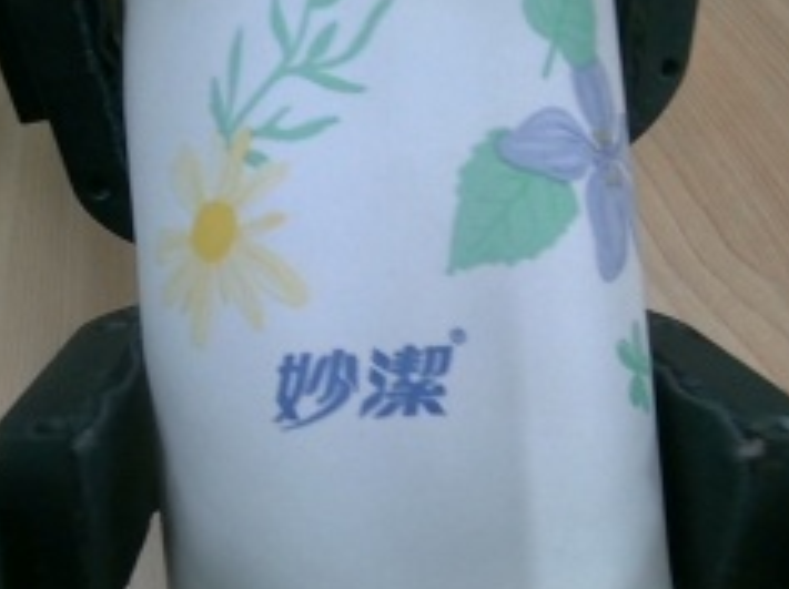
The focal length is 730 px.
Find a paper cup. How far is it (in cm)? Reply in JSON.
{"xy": [391, 277], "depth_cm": 6.1}
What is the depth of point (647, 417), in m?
0.072
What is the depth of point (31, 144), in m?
0.294
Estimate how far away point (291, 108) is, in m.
0.060
